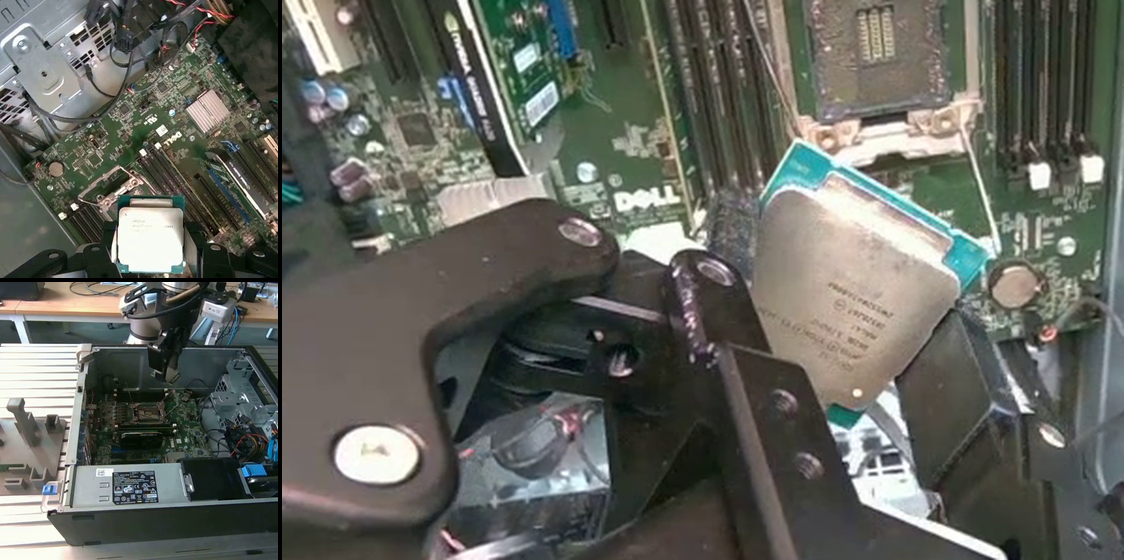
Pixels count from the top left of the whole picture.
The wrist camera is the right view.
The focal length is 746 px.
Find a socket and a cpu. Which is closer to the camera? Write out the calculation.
Socket: at (877, 19), depth ≈ 27.4 cm
Cpu: at (863, 301), depth ≈ 14.5 cm
Depths: 14.5 < 27.4
Answer: cpu
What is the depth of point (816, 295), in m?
0.144
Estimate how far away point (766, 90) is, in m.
0.286
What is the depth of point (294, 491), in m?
0.055
